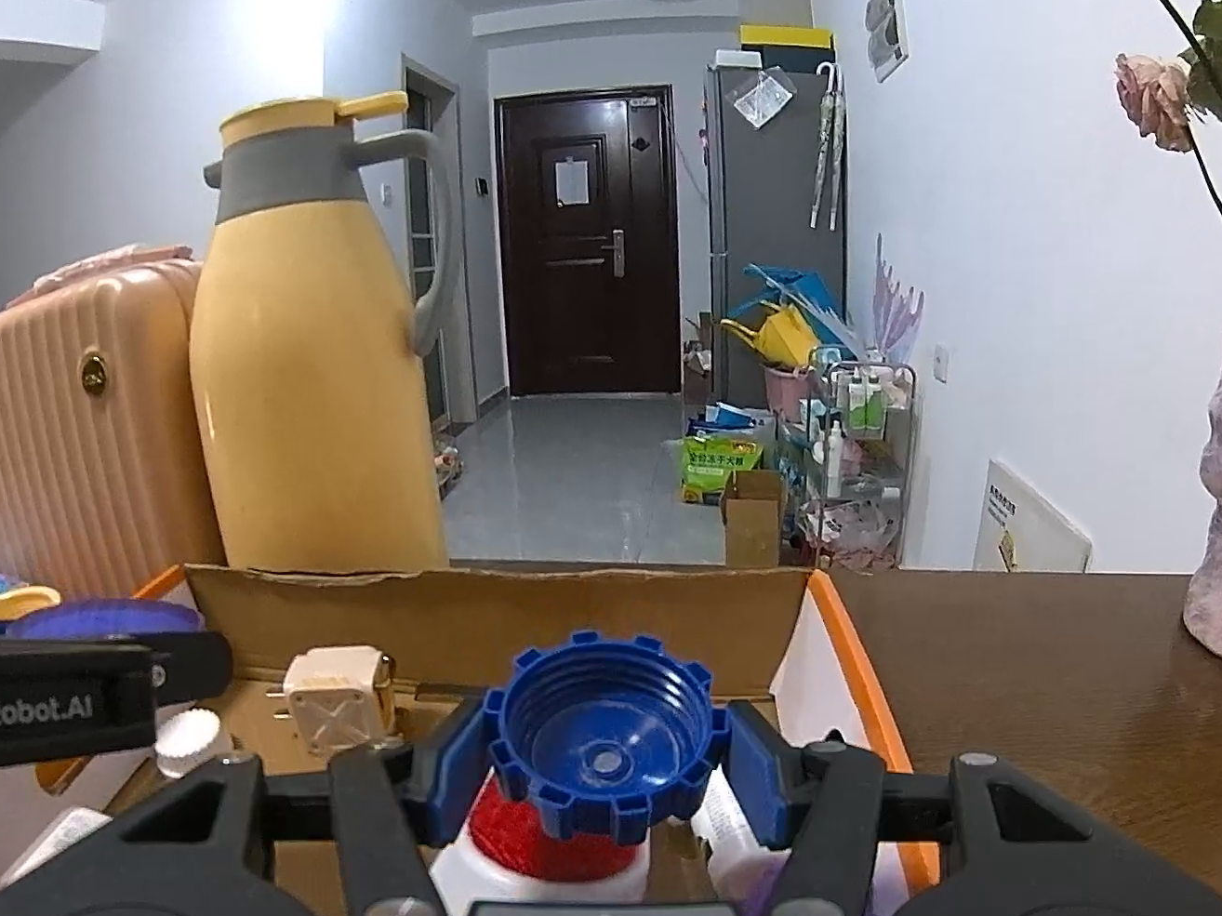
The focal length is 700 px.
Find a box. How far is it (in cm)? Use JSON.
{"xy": [752, 503], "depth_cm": 197.6}
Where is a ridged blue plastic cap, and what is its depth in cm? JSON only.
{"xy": [607, 734], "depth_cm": 14.1}
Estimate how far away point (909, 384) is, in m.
1.693
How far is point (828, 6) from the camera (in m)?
2.175
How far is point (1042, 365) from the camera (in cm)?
99.3
